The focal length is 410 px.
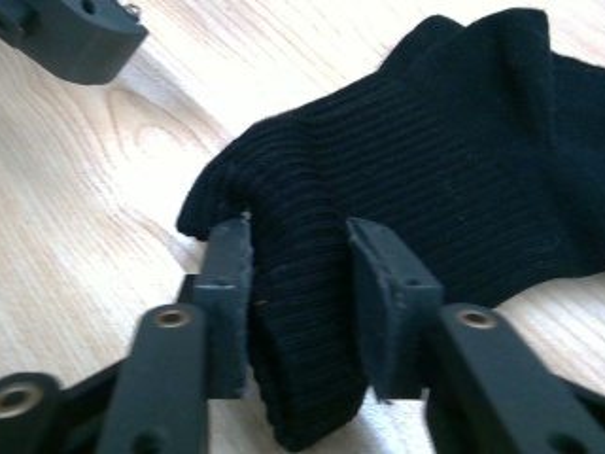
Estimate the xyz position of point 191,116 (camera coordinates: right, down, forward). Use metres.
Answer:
(-0.037, -0.037, 0.135)

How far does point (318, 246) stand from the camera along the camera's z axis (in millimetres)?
89

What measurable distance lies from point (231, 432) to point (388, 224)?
0.06 metres

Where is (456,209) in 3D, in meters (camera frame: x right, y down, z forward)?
(0.039, -0.005, 0.108)

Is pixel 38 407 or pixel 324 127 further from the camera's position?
pixel 324 127

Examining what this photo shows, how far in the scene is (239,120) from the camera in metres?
0.14

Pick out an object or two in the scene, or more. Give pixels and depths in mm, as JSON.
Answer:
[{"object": "black sock", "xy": [469, 159], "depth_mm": 116}]

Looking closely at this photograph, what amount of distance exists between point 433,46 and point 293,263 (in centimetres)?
9.8

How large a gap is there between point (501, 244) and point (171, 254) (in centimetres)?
8.6

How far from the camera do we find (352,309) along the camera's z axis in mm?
86

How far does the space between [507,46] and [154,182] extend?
113 millimetres

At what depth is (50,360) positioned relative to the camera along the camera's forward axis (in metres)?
0.10

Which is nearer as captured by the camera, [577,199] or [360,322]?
[360,322]

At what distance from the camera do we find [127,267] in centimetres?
10.9

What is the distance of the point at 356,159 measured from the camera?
0.356 feet

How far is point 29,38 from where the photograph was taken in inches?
3.05

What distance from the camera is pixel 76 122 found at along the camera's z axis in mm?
127
